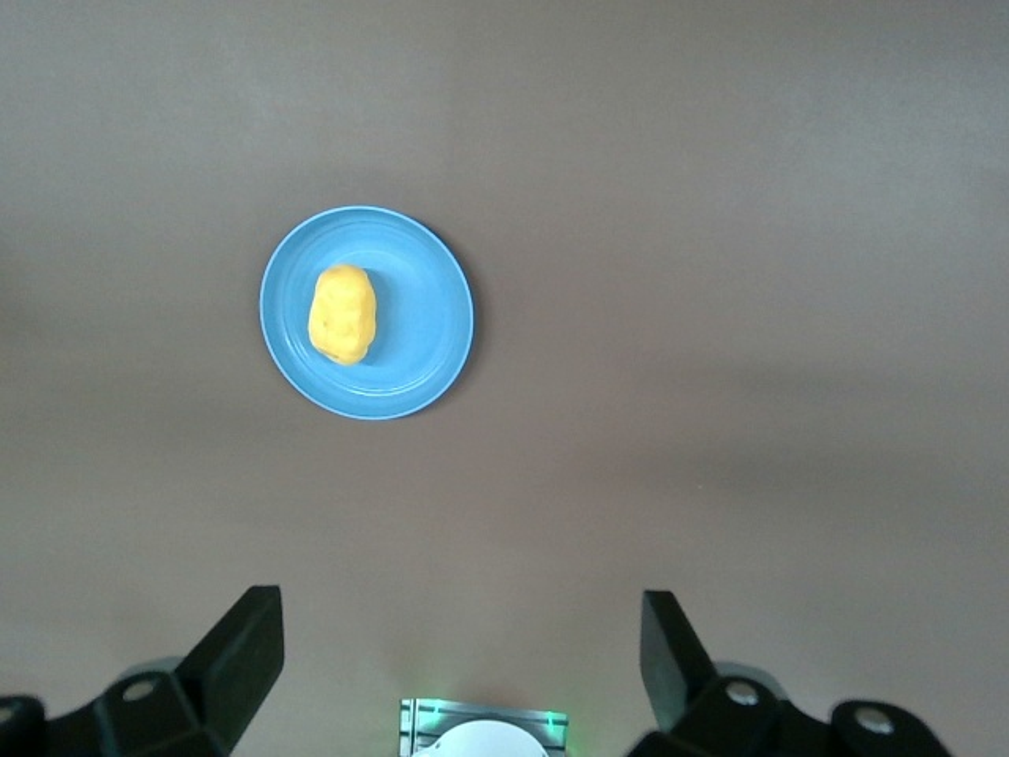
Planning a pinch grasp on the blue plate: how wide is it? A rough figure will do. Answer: It's about 0.20 m across.
